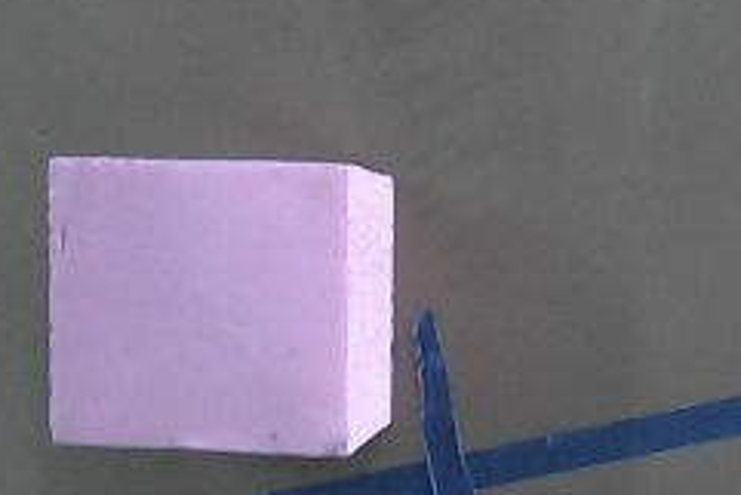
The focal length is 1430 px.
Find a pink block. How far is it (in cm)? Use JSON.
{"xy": [222, 315], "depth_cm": 28.6}
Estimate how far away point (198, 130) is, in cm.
34.3
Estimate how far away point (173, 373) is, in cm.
28.7
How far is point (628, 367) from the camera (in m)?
0.339
